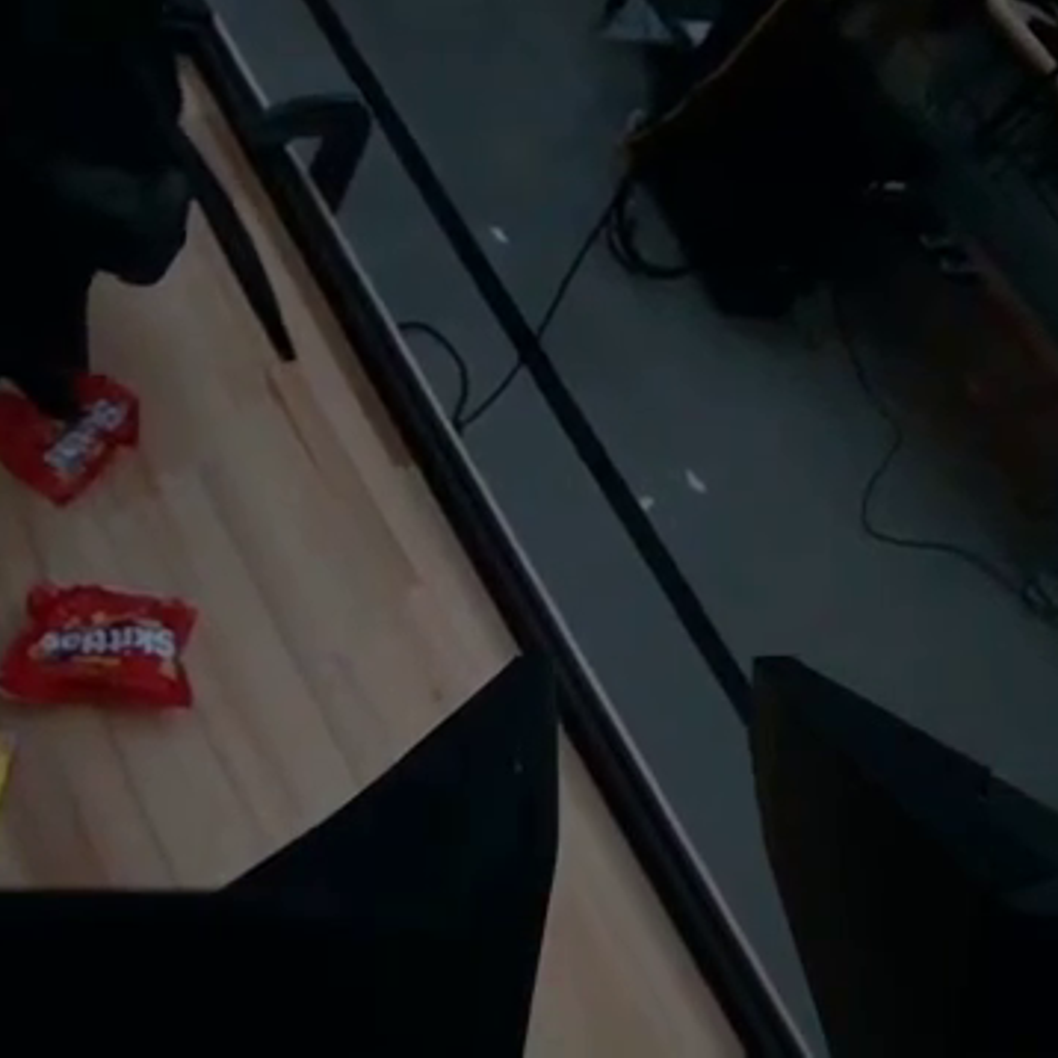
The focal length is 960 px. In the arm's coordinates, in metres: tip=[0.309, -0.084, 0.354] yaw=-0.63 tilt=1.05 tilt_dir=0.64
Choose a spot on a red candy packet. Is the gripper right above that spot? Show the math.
Red candy packet: pixel (96, 654)
Going straight down, the gripper lands at: (157, 1053)
Error right in the image ≈ -0.066 m
Error up in the image ≈ 0.152 m
Image right, in the arm's axes = (cos(yaw), sin(yaw)) = (cos(-0.63), sin(-0.63)) = (0.808, -0.589)
Image up, in the arm's axes = (-sin(yaw), cos(yaw)) = (0.589, 0.808)
Move = error right × image right + error up × image up = -0.066 × (0.808, -0.589) + 0.152 × (0.589, 0.808) = (0.036, 0.162) m
Target = tip + move = (0.309, -0.084) + (0.036, 0.162) = (0.345, 0.078) m
Distance to move = √(0.036² + 0.162²) = 0.166 m
Lined up (within 0.02 m)? 0.166 ≥ 0.02, so no
